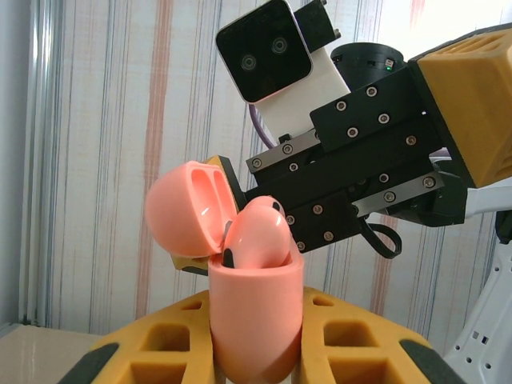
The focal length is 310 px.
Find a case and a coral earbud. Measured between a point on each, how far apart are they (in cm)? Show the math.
Case: at (256, 320), depth ≈ 6.0 cm
Coral earbud: at (258, 236), depth ≈ 6.6 cm
Offset across the image ≈ 1.5 cm
Depth offset = 6.6 - 6.0 = 0.6 cm
Distance = √(offset across the image² + depth offset²) = √(1.5² + 0.6²) = 1.6 cm
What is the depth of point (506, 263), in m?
0.379
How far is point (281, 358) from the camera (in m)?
0.063
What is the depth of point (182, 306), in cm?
7.7
